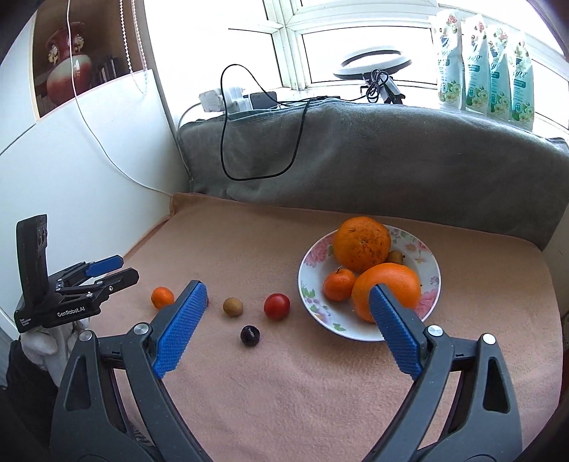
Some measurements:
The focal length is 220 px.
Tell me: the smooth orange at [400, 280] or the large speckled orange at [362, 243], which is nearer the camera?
the smooth orange

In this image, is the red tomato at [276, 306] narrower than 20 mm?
no

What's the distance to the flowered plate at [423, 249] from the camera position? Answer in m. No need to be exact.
roughly 0.25 m

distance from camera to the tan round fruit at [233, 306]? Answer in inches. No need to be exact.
roughly 10 in

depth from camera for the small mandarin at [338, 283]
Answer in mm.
roughly 237 mm

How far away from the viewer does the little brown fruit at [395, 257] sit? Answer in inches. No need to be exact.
roughly 10 in

